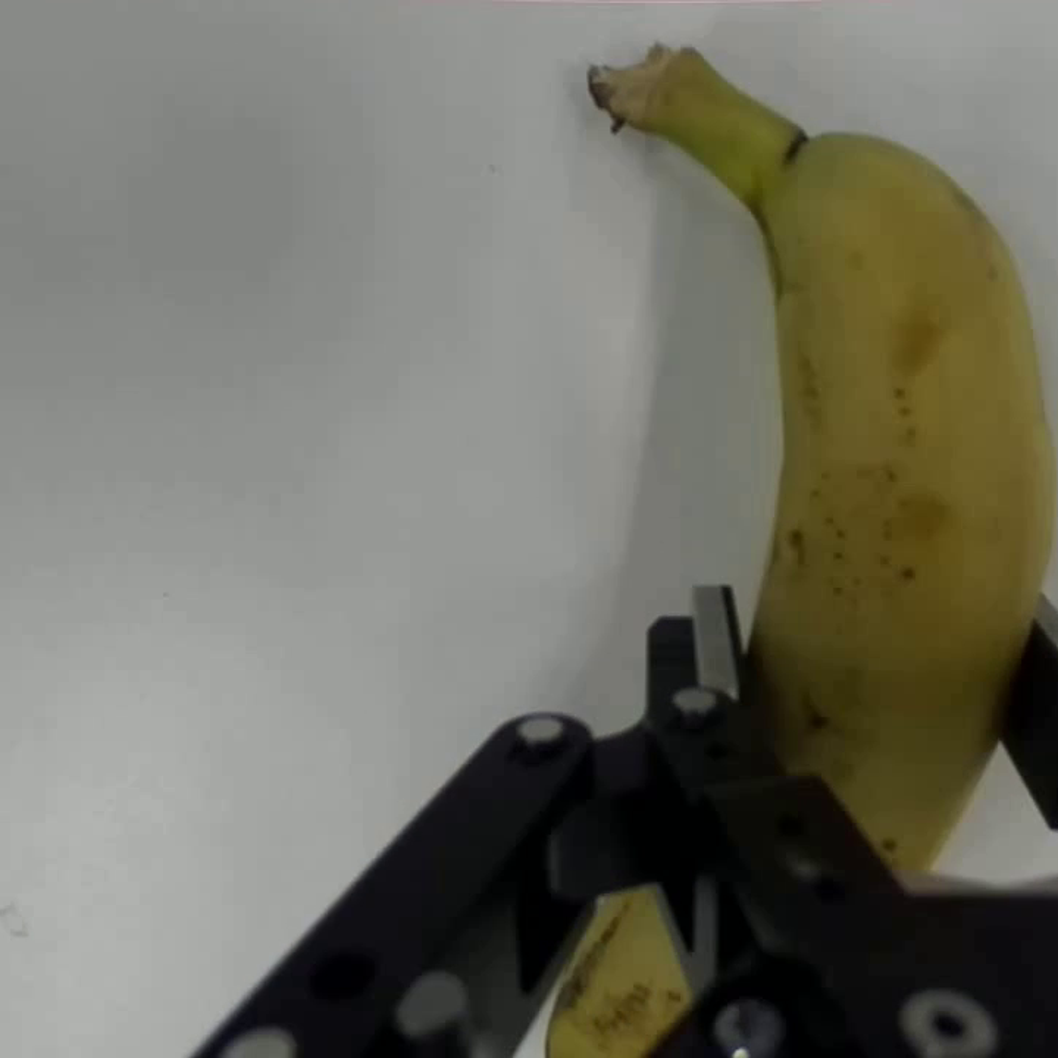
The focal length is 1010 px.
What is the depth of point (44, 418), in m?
0.193
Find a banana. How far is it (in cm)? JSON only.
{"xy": [911, 519], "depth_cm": 13.4}
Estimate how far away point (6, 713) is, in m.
0.212
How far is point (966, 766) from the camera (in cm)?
14.6
